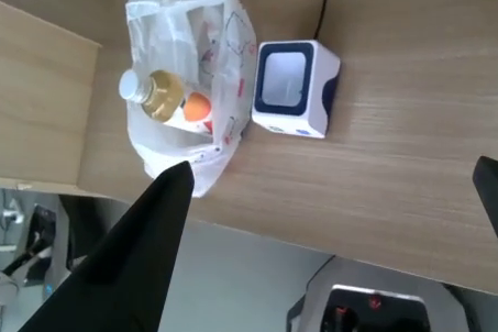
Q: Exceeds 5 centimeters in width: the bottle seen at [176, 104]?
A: yes
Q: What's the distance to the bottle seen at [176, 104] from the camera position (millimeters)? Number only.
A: 469
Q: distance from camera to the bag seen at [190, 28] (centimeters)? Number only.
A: 60.0
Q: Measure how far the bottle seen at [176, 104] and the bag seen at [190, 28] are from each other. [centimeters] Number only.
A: 20.8
